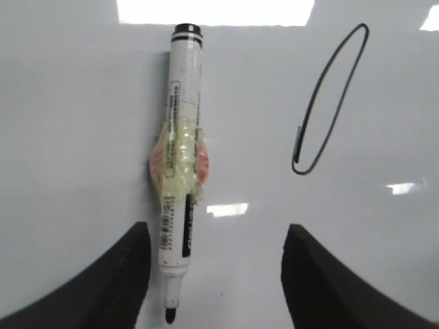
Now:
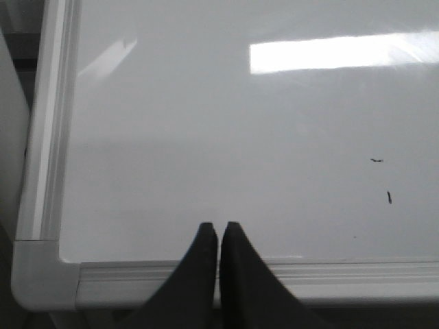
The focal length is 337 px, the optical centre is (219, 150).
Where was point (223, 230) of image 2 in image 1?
on the gripper
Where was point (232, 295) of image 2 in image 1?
on the gripper
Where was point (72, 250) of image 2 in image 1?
out of view
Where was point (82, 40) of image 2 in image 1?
out of view
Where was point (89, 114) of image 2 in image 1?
out of view
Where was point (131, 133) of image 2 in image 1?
out of view
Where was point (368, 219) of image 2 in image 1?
out of view
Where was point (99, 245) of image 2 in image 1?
out of view
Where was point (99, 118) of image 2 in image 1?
out of view
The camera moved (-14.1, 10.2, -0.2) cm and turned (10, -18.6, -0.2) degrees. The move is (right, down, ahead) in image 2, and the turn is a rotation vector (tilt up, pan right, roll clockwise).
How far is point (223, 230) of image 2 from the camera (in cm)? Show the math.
Match in image 1: it moves with the camera, so can't triangulate
Depth: about 10.5 cm
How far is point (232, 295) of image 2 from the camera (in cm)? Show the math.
Match in image 1: it moves with the camera, so can't triangulate
Depth: about 7.8 cm
